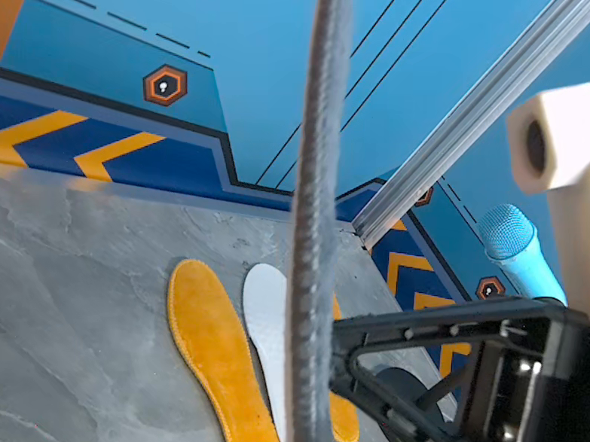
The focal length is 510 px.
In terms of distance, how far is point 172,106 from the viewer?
1.780ft

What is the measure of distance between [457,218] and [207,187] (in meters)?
0.392

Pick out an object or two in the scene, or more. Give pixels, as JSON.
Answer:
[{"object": "grey insole", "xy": [315, 275]}]

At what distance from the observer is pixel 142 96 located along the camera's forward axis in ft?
1.696

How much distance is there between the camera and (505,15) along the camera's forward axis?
661 mm

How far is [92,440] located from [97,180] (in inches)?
11.33

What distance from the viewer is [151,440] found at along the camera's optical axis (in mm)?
382

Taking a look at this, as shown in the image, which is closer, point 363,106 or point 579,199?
point 579,199

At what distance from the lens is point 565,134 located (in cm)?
16.5

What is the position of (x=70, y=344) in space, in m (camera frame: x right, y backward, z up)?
(-0.166, -0.399, -0.088)

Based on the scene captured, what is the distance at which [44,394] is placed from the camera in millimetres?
361

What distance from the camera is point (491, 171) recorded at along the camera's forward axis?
757 mm

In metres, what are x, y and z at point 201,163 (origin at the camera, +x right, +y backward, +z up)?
(-0.106, -0.622, 0.063)

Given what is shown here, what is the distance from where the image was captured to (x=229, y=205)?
0.660 m

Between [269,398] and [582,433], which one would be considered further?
[269,398]

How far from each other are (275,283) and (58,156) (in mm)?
251

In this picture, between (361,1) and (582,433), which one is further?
(361,1)

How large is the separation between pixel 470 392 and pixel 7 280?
0.362m
